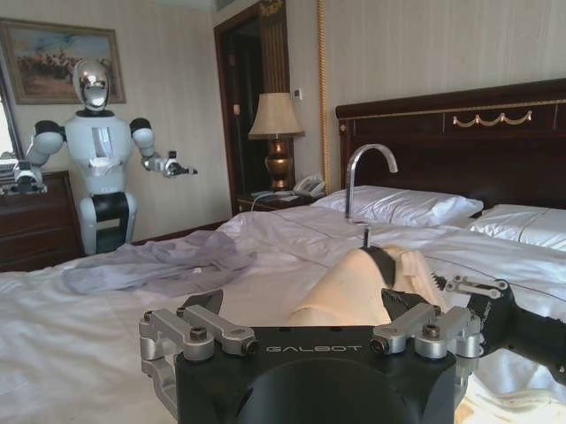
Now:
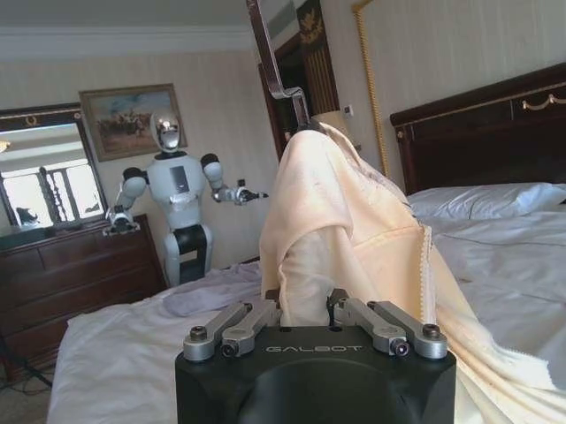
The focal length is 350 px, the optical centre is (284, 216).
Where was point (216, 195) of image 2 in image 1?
[146, 163]
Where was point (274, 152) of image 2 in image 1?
[221, 125]
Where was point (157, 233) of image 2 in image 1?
[82, 193]
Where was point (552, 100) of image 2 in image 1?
[477, 120]
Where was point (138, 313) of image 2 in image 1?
[33, 284]
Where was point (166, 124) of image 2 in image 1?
[92, 78]
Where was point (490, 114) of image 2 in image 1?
[425, 123]
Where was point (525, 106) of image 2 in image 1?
[455, 122]
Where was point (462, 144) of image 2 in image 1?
[397, 147]
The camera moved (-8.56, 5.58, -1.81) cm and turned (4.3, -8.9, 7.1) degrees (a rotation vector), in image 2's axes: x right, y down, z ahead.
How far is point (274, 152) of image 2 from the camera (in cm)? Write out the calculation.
Same point in image 1: (221, 125)
Lens distortion: small
With the camera's turn undone = (221, 125) rotated by (-4.3, 8.9, -7.1) degrees = (268, 159)
Shift in y = 159 - 152 = 7 px, too small to triangulate
Estimated depth: about 389.0 cm
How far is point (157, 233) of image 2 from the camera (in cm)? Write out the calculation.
Same point in image 1: (82, 193)
Lens distortion: small
With the camera's turn undone = (82, 193) rotated by (-4.3, 8.9, -7.1) degrees = (149, 240)
Shift in x = 149 - 157 = -8 px, too small to triangulate
Estimated depth: about 329.4 cm
